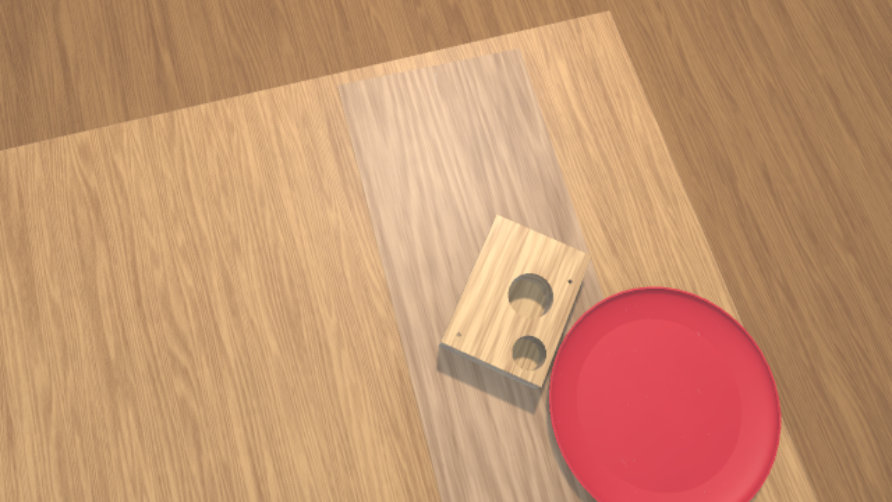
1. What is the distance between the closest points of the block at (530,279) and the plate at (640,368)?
approx. 0.7 cm
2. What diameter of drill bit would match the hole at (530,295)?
approx. 4.5 cm
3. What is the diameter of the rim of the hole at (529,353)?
approx. 3.3 cm
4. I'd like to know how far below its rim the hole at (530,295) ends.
approx. 3.3 cm
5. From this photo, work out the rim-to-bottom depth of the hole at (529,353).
approx. 3.0 cm
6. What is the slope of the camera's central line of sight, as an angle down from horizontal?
approx. 75 deg
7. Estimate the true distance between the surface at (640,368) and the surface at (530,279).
approx. 14.4 cm
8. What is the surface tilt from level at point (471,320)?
approx. 0 deg
